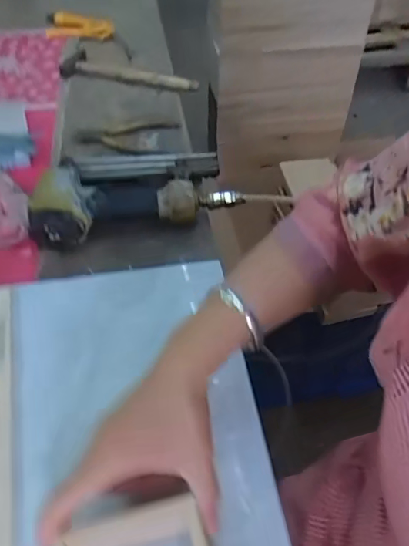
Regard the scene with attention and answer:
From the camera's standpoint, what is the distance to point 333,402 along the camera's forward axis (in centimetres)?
104.6

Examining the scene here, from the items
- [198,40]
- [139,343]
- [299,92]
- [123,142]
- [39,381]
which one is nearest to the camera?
[39,381]

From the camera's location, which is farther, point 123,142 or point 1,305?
point 123,142

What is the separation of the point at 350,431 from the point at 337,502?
0.614m

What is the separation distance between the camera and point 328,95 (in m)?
0.986

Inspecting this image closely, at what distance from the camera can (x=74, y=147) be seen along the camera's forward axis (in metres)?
0.748

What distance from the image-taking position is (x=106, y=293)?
52.0 cm

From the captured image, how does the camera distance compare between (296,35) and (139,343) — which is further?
(296,35)

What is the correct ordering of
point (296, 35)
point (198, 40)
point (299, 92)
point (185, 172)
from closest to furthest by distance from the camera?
point (185, 172) < point (296, 35) < point (299, 92) < point (198, 40)

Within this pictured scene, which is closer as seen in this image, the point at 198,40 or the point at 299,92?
the point at 299,92

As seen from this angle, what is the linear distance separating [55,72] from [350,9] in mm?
546

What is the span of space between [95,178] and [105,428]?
1.267 ft

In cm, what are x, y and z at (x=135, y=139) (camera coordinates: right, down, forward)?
(-10.4, -20.2, 74.5)

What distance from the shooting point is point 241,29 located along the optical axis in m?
0.845

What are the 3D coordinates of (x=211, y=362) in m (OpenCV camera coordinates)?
(0.006, 0.072, 0.385)

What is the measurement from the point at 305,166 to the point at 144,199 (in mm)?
438

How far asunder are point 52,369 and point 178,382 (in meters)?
0.153

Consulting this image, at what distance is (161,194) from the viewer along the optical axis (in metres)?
0.593

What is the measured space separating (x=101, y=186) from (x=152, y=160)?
0.282ft

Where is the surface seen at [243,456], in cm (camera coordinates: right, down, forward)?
(3.6, 16.6, 42.9)

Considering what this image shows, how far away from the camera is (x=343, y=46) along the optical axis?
90.9 cm

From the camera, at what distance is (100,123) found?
761mm

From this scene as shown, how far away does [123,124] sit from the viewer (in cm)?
75.9
